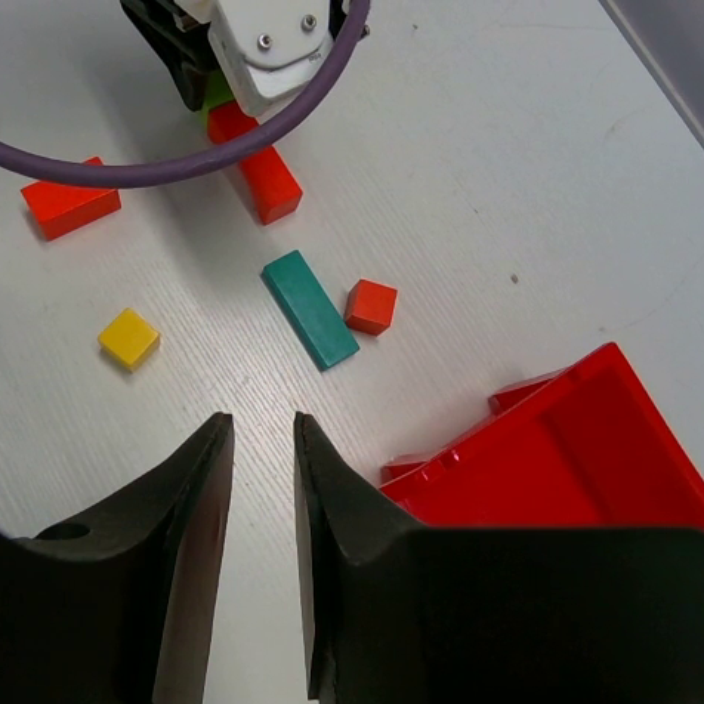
(1) If the image were flipped so that left becomes right, which side of the teal block at (289, 277) would the red block at (61, 207) be on, right or left?
Solution: right
(2) If the aim is to nudge the red block at (61, 207) so it ends up nearer the teal block at (289, 277), should the gripper contact the red block at (61, 207) on its right or left side from the camera's perspective?
Solution: left
